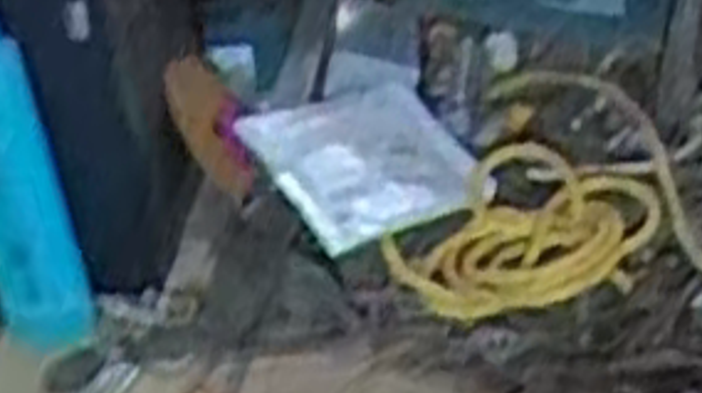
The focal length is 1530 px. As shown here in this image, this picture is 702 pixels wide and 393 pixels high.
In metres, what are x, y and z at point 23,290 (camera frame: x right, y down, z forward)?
(-0.168, 0.048, 0.794)

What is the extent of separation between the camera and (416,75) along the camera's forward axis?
89.1 cm

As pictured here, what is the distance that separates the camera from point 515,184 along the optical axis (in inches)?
31.96

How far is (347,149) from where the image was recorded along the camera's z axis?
0.829 metres

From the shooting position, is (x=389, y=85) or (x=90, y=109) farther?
(x=389, y=85)

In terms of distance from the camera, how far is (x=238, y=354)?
0.768 m

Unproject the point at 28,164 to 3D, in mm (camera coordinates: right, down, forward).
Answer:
(-159, -16, 766)

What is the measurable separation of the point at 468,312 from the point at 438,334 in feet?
0.067

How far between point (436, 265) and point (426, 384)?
3.60 inches

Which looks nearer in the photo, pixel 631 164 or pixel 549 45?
pixel 631 164

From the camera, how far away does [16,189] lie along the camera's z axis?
0.758 m

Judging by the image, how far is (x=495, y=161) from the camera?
0.822 metres

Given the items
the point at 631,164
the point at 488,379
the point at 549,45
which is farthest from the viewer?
the point at 549,45

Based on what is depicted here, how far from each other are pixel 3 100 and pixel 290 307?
0.174 metres

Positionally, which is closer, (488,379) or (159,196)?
(488,379)

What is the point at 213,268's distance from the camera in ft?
2.654

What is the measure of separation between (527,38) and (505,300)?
215 millimetres

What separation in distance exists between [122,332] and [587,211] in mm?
249

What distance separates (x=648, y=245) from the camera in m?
0.785

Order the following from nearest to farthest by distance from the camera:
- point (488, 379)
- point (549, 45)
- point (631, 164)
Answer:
point (488, 379) < point (631, 164) < point (549, 45)

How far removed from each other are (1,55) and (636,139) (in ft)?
1.100

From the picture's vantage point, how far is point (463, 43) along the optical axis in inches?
36.53

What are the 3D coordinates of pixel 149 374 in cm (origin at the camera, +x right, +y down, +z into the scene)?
(-10.0, 8.9, 76.9)
